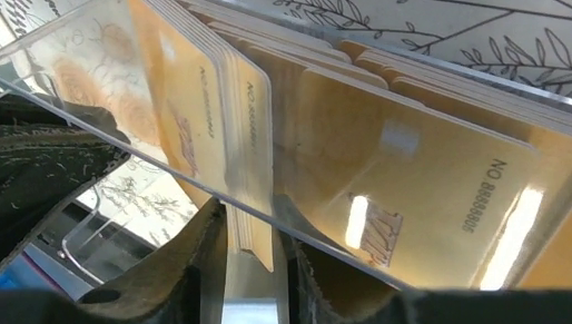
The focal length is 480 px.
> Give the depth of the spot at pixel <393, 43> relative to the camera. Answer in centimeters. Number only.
12.1
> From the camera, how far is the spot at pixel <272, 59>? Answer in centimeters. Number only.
12.5
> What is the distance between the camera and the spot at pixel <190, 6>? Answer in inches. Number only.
5.5
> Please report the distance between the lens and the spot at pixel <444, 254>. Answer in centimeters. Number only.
13.1
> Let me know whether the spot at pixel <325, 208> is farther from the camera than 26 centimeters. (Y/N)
N.
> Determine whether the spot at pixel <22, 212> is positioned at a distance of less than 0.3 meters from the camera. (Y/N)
Y.
